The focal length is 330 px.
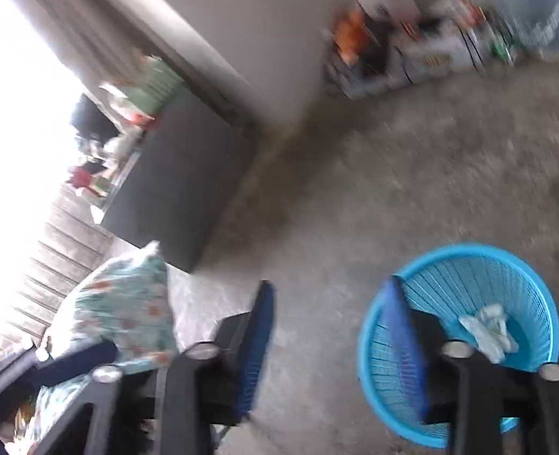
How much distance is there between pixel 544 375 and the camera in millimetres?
55

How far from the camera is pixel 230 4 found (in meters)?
0.926

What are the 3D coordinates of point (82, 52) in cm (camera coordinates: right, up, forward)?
(-81.5, 66.0, 100.5)

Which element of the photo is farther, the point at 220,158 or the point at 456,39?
the point at 220,158

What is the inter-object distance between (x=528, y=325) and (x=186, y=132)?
111.1 cm

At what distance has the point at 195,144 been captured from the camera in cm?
112.8

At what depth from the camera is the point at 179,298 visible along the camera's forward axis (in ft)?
3.929

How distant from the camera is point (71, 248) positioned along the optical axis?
6.992ft

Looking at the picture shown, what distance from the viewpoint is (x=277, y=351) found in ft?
2.536

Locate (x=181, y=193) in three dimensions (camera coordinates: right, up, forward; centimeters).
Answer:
(-35.1, 11.6, 113.8)

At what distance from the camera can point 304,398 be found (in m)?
0.660

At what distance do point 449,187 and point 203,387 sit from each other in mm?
708

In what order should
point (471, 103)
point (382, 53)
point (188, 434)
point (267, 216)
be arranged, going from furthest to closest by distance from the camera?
point (267, 216)
point (382, 53)
point (471, 103)
point (188, 434)

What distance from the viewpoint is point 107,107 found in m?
1.147

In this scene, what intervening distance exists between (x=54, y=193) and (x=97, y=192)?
4.414 feet

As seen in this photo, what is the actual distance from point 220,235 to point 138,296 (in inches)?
24.24

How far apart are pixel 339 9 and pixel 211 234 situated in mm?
1048

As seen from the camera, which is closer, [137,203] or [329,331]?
[329,331]

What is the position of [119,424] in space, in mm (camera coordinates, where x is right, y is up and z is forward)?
(-37, -43, 57)

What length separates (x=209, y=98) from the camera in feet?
3.944

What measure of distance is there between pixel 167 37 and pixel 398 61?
2.695ft

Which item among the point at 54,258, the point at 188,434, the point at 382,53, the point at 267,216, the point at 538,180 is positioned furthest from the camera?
the point at 54,258

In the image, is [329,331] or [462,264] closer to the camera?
[462,264]
